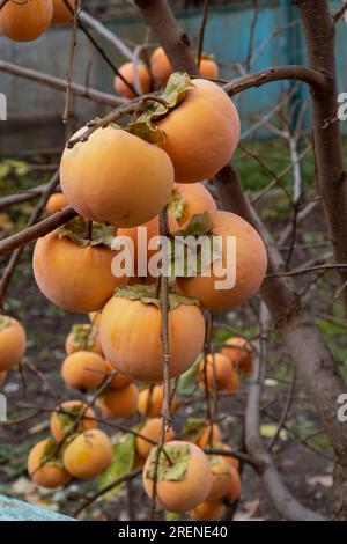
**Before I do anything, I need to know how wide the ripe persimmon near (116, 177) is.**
2.8in.

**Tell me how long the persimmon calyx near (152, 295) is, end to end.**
2.2in.

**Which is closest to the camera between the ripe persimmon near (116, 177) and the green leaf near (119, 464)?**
The ripe persimmon.

